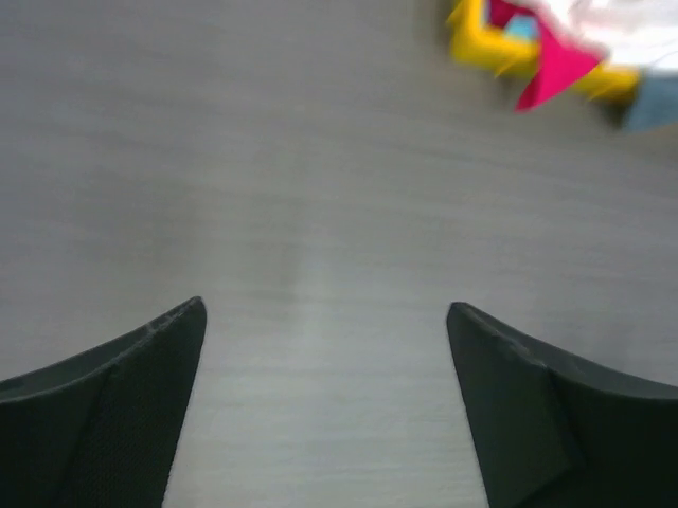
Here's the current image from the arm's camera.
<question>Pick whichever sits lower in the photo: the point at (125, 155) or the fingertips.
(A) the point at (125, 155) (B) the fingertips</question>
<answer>B</answer>
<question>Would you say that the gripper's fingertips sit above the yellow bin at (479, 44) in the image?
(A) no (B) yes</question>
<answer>A</answer>
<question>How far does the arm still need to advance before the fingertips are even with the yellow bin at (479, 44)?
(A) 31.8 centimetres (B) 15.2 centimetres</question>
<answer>A</answer>
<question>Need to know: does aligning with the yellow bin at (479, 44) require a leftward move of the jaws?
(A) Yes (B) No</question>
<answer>B</answer>
